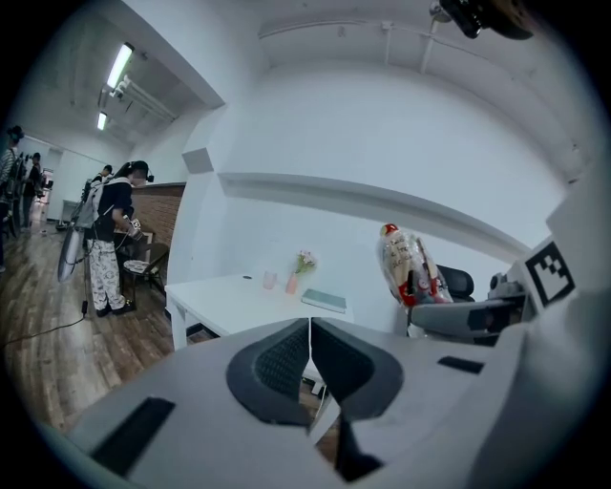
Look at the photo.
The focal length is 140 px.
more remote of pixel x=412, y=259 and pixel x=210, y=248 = pixel x=210, y=248
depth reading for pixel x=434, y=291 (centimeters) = 12.5
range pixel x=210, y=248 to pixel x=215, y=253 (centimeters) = 6.0
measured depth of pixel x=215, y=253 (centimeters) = 115.5
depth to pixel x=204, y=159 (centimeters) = 94.9
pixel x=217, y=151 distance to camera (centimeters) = 95.9
